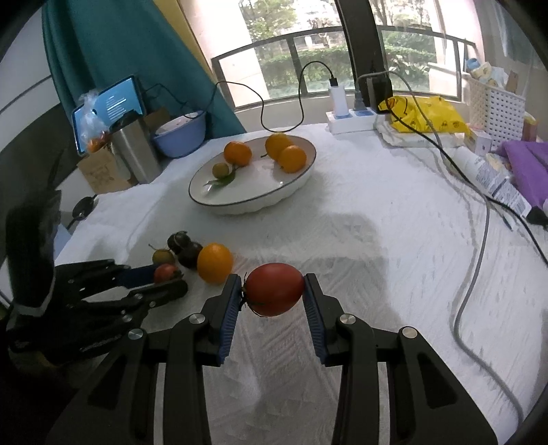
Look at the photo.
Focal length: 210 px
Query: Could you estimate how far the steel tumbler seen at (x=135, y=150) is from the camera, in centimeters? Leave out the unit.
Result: 36.5
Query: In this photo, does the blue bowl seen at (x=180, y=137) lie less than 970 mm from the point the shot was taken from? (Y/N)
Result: Y.
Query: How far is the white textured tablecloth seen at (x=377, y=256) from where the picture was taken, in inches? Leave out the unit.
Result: 6.0
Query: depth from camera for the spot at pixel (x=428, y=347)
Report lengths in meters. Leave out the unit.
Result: 0.051
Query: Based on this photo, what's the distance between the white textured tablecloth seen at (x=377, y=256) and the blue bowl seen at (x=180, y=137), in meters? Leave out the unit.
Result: 0.456
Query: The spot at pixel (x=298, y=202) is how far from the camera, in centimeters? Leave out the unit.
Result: 23.1
